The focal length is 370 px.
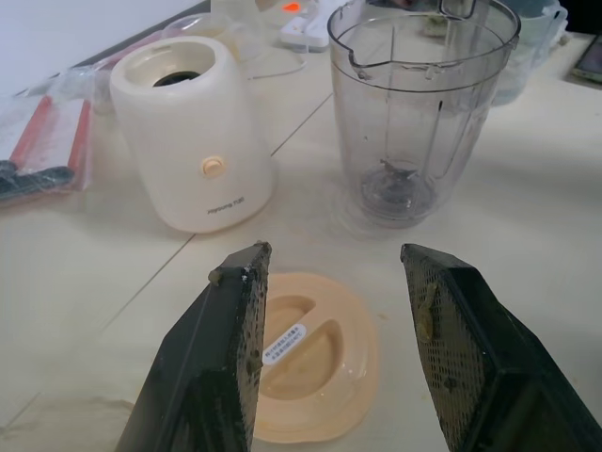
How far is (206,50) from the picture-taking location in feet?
1.09

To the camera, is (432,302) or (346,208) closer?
(432,302)

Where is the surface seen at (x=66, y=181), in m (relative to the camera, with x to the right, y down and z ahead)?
(-0.269, -0.053, 0.421)

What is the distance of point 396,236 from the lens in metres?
0.36

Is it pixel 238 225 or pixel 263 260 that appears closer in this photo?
pixel 263 260

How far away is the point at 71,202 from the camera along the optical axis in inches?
17.46

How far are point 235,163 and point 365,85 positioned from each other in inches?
5.64

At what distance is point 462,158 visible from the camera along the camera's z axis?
0.29 metres

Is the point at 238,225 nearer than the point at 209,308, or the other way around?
the point at 209,308

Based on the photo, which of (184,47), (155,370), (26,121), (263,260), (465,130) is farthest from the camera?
(26,121)

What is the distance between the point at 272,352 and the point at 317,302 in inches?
2.13

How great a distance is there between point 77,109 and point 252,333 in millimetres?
543

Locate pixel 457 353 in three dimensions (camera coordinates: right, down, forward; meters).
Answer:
(0.029, 0.023, 0.068)

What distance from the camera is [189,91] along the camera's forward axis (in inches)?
11.28

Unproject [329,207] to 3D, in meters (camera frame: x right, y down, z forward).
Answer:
(0.031, -0.021, 0.393)

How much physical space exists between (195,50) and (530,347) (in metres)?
0.35

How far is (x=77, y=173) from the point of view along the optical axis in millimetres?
421

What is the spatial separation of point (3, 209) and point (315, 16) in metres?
0.57

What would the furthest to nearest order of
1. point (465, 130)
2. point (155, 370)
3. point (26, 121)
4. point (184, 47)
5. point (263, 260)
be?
point (26, 121)
point (184, 47)
point (465, 130)
point (263, 260)
point (155, 370)

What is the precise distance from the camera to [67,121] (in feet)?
1.54

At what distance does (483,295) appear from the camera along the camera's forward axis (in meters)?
0.07

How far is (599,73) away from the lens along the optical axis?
486 mm

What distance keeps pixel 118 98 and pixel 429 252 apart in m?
0.30
